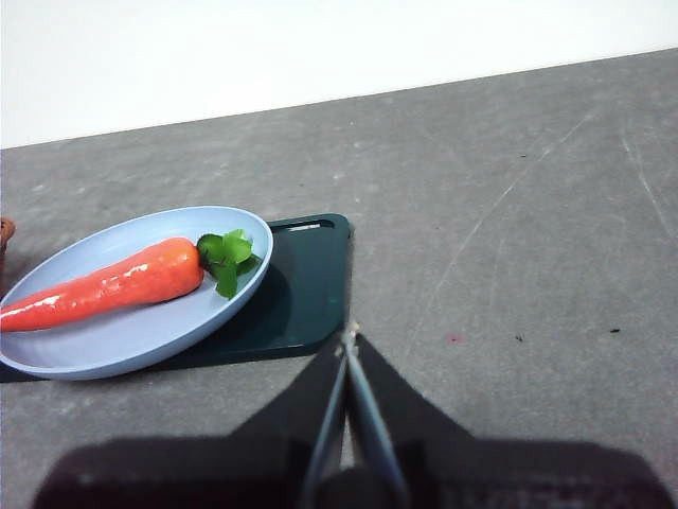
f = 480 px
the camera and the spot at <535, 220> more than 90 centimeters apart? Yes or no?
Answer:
no
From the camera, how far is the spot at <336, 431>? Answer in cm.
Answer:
Approximately 10.4 centimeters.
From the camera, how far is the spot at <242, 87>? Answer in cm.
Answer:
74.2 centimeters, roughly.
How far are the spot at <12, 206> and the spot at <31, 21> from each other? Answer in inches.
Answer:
Close to 12.2 inches.
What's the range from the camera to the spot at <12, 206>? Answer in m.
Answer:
That's 0.592 meters.
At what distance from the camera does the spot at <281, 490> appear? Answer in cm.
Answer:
Its depth is about 5.4 centimeters.
